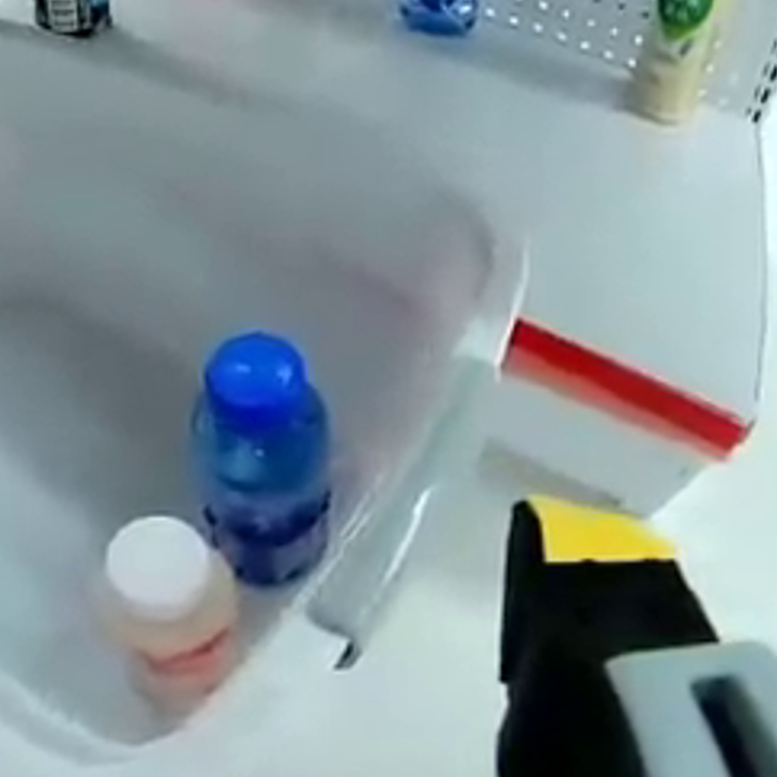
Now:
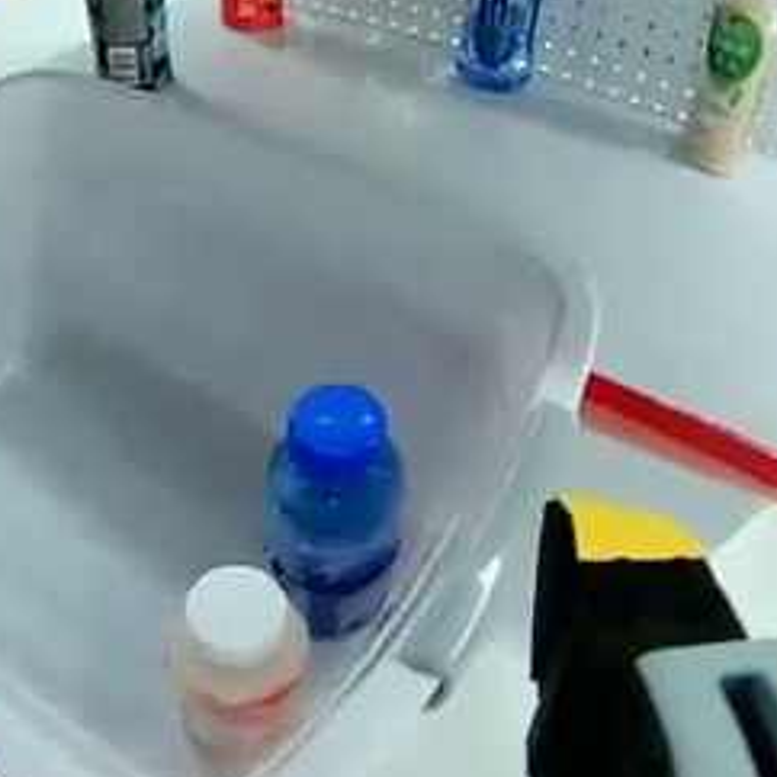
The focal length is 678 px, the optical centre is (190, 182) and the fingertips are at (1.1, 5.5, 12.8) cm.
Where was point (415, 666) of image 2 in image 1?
[322, 624]
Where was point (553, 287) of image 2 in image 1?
[484, 235]
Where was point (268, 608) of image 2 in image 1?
[189, 560]
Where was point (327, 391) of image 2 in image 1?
[245, 341]
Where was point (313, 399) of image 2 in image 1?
[230, 350]
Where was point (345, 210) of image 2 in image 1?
[272, 157]
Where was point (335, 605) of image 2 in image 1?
[270, 555]
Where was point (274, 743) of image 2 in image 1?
[206, 693]
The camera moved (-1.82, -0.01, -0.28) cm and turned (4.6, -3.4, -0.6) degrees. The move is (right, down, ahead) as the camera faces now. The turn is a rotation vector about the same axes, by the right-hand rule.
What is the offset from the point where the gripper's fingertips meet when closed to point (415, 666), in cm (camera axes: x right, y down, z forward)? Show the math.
Match in image 1: (322, 624)
Lens distortion: too large to triangulate
Estimated depth ≈ 14.6 cm
Right of the camera ≈ 6.3 cm
Down from the camera ≈ 13.5 cm
Offset = (right, down, depth) - fingertips = (6.3, 13.5, 14.6) - (1.1, 5.5, 12.8) = (5.2, 8.0, 1.8) cm
Between the fingers? no
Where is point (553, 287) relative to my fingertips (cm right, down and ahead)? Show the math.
Match in image 1: (484, 235)
Lens distortion: too large to triangulate
Estimated depth ≈ 26.9 cm
Right of the camera ≈ 16.2 cm
Down from the camera ≈ 4.7 cm
Offset = (right, down, depth) - fingertips = (16.2, 4.7, 26.9) - (1.1, 5.5, 12.8) = (15.1, -0.8, 14.1) cm
Between the fingers? no
